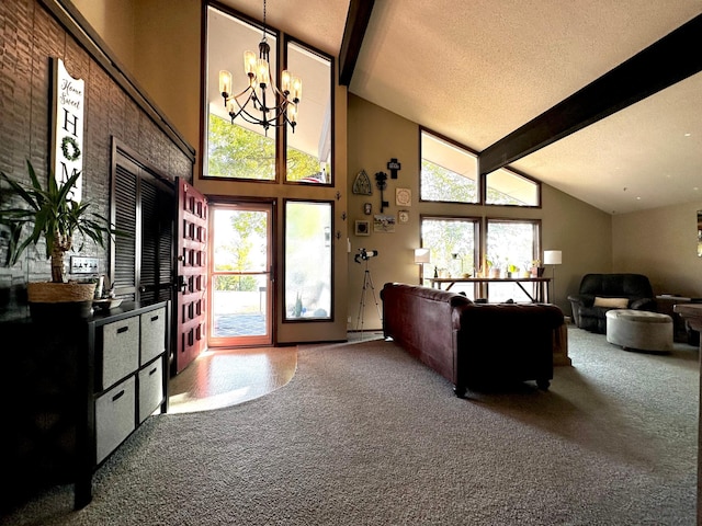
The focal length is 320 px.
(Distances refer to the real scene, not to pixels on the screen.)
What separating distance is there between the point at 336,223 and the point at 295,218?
57cm

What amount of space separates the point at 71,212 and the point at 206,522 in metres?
1.49

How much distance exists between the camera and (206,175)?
13.9ft

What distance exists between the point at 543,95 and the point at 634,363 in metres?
3.24

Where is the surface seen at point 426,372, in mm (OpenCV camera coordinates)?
(744, 1081, 3176)

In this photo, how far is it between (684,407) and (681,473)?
3.77ft

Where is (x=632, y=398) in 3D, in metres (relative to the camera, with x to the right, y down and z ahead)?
(2.25, 1.09, 2.57)

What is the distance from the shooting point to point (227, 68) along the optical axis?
14.6 feet

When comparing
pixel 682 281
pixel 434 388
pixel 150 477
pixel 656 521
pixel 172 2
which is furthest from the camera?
pixel 682 281

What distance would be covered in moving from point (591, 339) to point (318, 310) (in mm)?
3996

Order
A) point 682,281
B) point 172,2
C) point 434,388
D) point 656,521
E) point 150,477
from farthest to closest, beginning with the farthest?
point 682,281 > point 172,2 > point 434,388 > point 150,477 > point 656,521

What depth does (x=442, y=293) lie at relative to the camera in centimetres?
288

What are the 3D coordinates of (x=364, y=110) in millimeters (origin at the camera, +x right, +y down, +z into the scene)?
(226, -2527, 5293)

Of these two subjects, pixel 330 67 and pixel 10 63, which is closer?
pixel 10 63

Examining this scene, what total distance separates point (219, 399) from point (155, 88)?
3.91 metres

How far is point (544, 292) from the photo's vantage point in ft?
19.5

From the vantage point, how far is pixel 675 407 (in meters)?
2.41

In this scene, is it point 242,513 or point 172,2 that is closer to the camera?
point 242,513

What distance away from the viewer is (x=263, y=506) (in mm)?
1386

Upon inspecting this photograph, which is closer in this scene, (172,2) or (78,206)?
(78,206)

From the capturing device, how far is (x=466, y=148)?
5.75 m

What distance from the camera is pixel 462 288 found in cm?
571

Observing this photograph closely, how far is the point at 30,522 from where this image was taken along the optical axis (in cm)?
130
